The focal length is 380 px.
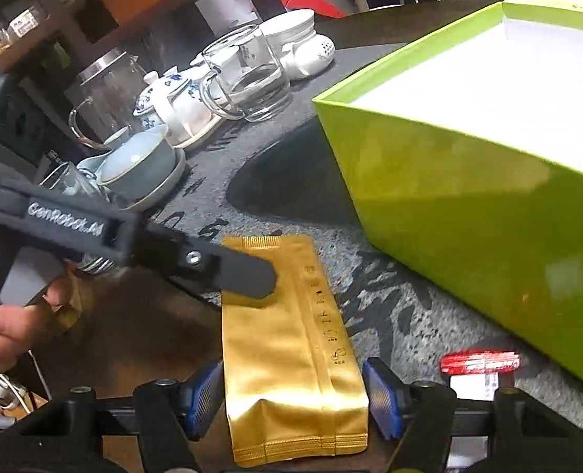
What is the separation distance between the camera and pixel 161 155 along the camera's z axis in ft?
1.201

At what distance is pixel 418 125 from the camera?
0.119m

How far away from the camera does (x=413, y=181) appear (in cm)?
14.2

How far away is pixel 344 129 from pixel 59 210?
0.114 m

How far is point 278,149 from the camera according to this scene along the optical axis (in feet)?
1.152

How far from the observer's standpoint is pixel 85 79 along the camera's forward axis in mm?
448

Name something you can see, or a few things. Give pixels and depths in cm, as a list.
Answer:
- gold foil pouch [294,359]: 12.3 cm

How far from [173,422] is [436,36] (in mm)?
220

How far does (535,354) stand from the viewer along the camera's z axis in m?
0.135

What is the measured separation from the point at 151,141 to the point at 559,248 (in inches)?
14.23

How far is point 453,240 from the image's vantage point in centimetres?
14.3

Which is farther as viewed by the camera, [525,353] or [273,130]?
[273,130]

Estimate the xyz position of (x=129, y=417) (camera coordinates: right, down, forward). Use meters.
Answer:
(-0.040, 0.043, 0.081)

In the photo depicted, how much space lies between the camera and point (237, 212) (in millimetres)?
306

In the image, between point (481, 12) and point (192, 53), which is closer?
point (481, 12)

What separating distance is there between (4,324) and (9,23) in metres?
0.717

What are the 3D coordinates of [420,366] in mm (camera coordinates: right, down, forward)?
(56, 56, 156)

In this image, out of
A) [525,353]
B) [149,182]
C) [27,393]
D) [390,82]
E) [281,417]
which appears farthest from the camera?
[27,393]
